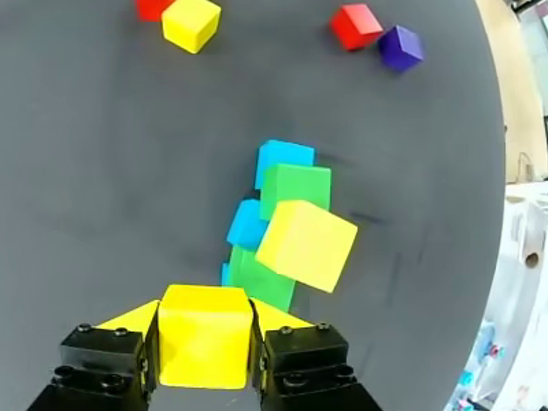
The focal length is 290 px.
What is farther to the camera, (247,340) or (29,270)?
(29,270)

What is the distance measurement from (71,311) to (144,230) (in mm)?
84

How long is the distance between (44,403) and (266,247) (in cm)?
10.6

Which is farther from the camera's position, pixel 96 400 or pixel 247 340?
pixel 247 340

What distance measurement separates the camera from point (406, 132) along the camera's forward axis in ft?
0.808

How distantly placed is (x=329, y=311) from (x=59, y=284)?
20.5cm

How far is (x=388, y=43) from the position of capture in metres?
0.229

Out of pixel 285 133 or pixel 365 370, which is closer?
pixel 285 133

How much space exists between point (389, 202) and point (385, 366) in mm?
160

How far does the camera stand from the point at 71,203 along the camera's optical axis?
16.1 cm

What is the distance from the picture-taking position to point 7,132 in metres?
0.142

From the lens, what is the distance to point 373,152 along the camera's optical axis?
0.233 m

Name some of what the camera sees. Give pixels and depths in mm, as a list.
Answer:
- gripped yellow cube (207, 344): 85 mm
- purple cube (400, 47): 216 mm
- dark charcoal counter (43, 182): 153 mm
- stacked yellow cube (308, 244): 116 mm

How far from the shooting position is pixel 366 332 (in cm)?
23.2

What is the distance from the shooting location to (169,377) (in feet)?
0.271

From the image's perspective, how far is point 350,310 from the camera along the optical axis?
0.225 metres

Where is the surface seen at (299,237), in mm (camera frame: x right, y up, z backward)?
(10, -13, -115)

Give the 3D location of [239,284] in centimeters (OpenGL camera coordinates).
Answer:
(-1.6, -3.8, -13.7)
